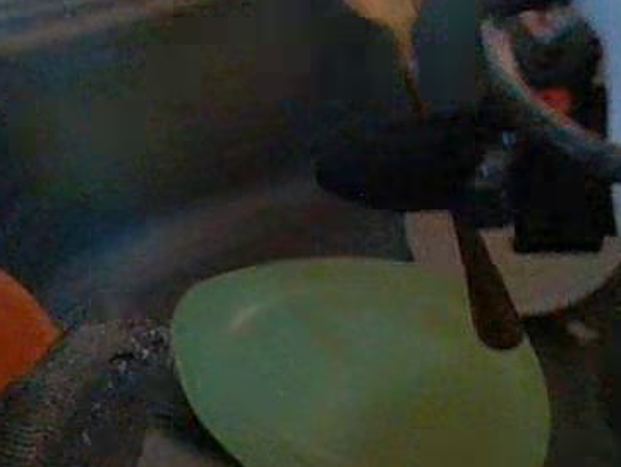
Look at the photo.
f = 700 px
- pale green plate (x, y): (362, 394)
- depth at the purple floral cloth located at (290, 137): Not in this picture.
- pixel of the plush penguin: Not in the image.
